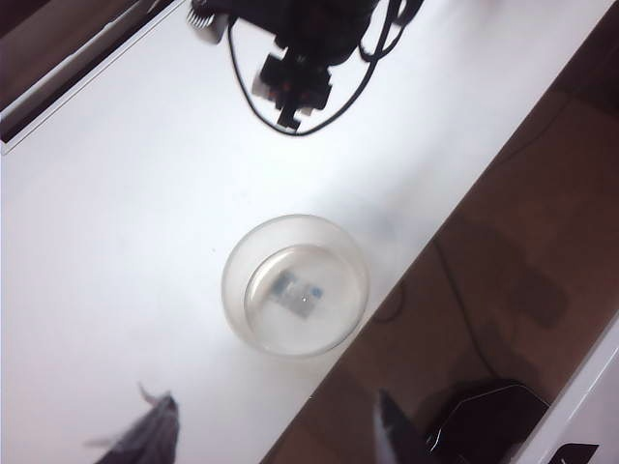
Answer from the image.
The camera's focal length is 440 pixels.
In camera coordinates, the box @ [295, 285] has a depth of 52.8 cm.
Of point [99, 236] and point [591, 304], the more remote from the camera is point [591, 304].
Between point [529, 180] and point [340, 161], the nearer to the camera turns out to be point [340, 161].
